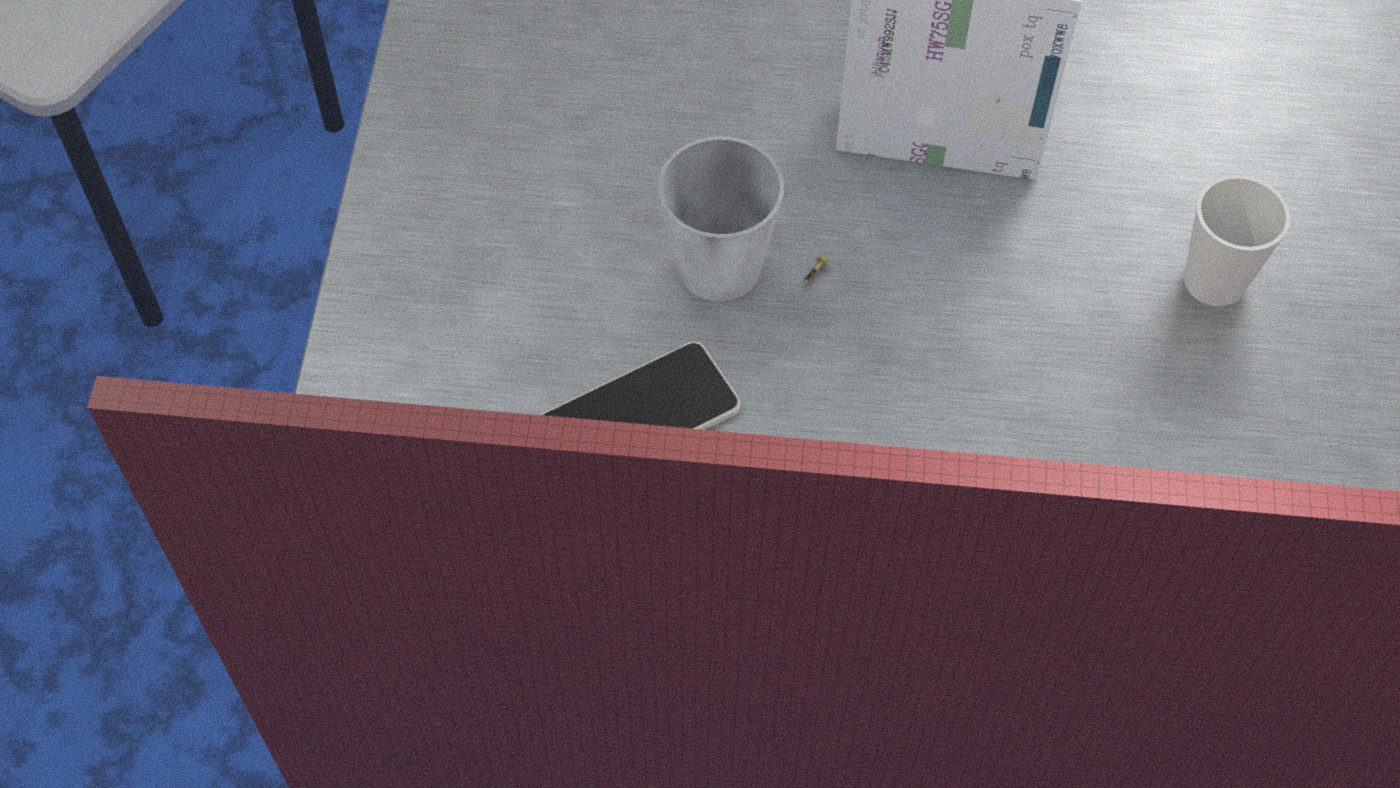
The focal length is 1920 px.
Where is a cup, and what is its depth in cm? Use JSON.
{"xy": [1237, 223], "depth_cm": 144.0}
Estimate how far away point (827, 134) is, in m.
1.535
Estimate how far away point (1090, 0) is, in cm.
160.9
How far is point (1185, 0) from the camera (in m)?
1.610
